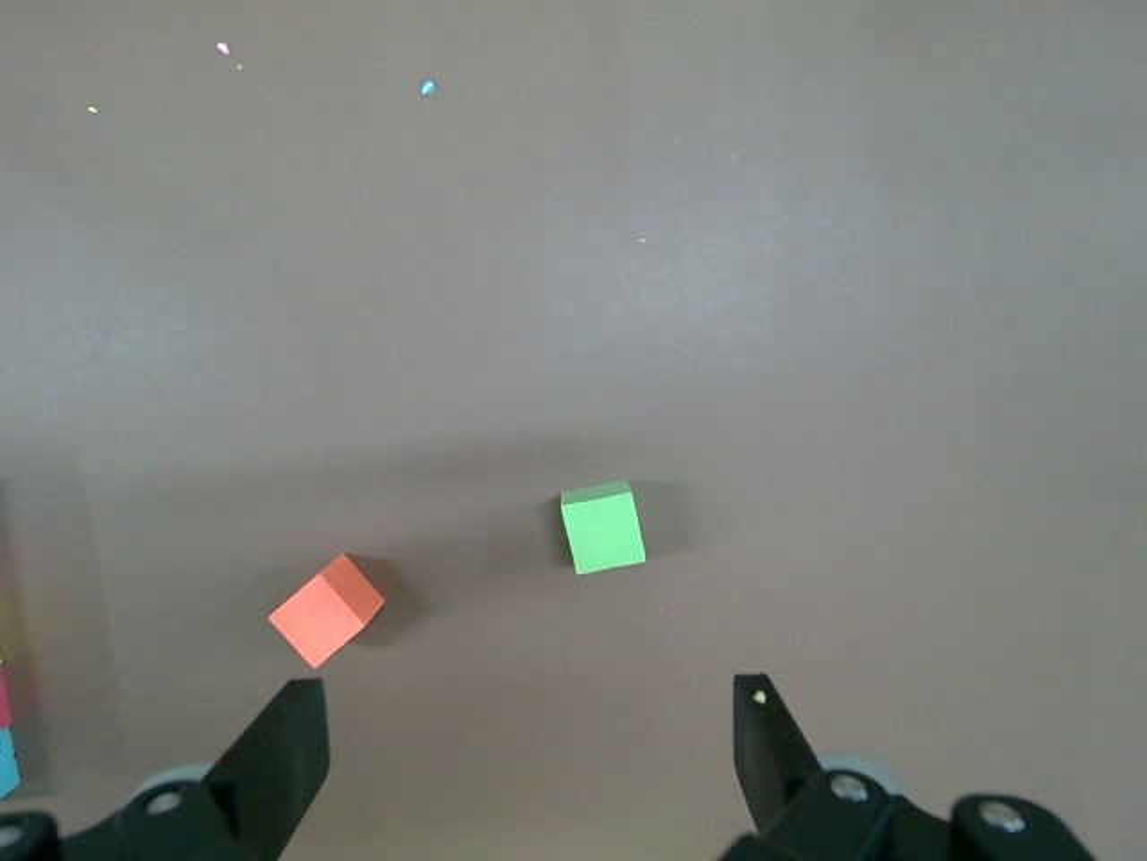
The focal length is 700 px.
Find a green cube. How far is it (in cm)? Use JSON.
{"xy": [603, 528], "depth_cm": 56.6}
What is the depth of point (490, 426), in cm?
61.6
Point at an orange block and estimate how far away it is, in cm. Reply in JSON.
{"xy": [332, 608], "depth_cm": 57.8}
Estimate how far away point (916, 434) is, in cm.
60.9
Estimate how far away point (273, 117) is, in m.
0.59
